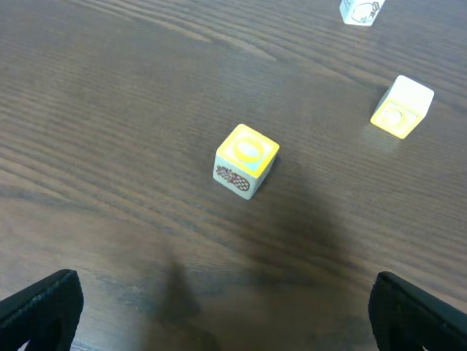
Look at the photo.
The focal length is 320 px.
### For my lab report, what is the width of the yellow block @ (247, 149)? A rough figure will do. Answer in a sentence.
The physical width of the yellow block @ (247, 149) comes out to 3 cm.

